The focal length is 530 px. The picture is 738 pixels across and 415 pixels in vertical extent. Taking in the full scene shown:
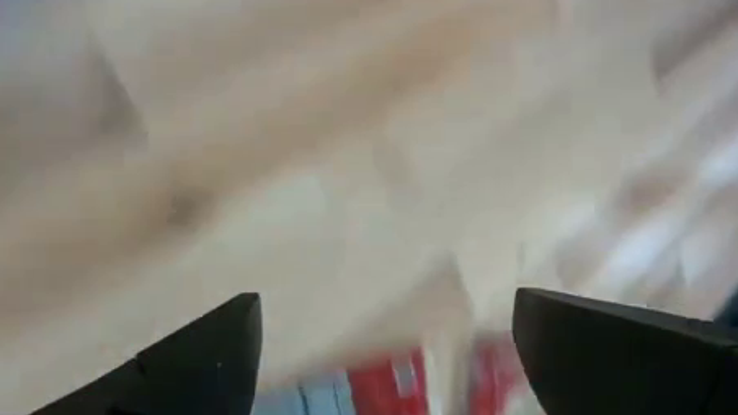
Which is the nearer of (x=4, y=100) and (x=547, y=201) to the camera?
(x=4, y=100)

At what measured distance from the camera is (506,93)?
355mm

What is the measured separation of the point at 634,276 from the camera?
465 millimetres

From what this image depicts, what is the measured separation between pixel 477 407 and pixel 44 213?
0.282m

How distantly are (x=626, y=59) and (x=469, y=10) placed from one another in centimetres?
17.3

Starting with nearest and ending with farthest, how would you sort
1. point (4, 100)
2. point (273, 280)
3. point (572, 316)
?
1. point (572, 316)
2. point (4, 100)
3. point (273, 280)

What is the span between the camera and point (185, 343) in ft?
0.262

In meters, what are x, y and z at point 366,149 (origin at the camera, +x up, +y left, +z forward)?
(0.031, 0.002, 0.285)

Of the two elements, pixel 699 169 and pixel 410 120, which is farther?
pixel 699 169

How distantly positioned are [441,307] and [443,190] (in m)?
0.072

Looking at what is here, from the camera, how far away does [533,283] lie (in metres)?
0.385

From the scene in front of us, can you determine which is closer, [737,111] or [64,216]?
[64,216]

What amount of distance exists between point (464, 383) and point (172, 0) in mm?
277

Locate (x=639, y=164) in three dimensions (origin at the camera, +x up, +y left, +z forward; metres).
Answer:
(0.036, -0.224, 0.454)

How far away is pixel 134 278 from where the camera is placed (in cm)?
21.2

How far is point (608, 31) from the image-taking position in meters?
0.412

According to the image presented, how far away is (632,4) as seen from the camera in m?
0.427

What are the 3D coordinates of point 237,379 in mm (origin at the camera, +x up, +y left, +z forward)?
(-30, 23, 90)

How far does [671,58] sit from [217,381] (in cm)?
50.3

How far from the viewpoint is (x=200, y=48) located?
22.5 cm

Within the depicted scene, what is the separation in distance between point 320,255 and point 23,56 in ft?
0.504

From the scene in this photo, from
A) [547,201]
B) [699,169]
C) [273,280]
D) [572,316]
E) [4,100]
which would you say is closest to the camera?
[572,316]

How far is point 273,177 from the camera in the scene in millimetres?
251
